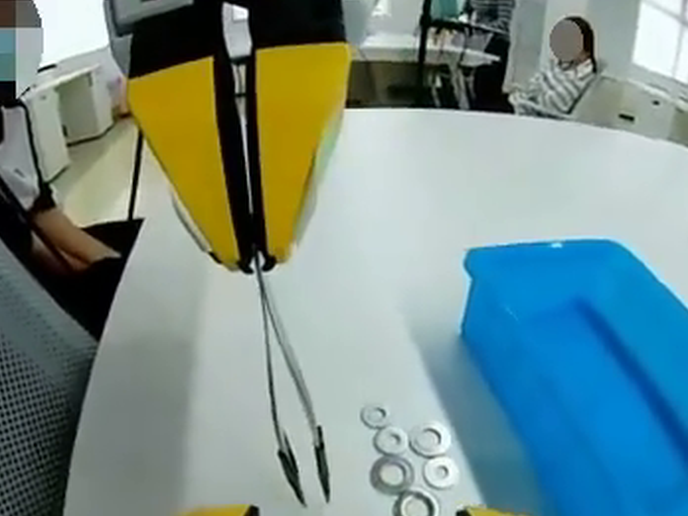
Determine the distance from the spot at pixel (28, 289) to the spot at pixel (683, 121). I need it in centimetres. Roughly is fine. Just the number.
336
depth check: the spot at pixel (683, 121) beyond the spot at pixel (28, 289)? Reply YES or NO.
YES.
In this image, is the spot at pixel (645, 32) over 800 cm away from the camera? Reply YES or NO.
NO.
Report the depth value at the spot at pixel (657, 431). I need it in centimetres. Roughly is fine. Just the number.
17
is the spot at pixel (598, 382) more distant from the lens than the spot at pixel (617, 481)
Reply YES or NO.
YES.
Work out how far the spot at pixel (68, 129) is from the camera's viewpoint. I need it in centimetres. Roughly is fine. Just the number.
324
